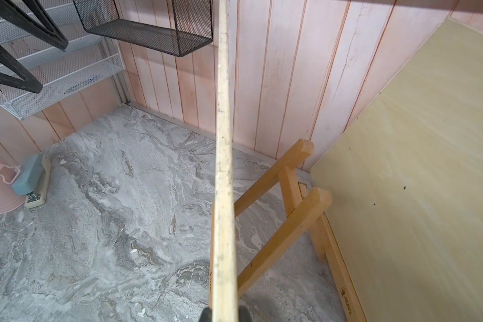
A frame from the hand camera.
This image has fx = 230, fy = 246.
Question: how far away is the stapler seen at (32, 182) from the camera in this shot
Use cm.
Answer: 54.5

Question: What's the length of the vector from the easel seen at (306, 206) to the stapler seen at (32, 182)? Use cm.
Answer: 62.7

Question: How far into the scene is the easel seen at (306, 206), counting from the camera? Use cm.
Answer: 23.7

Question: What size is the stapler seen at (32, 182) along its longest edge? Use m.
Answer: 0.135

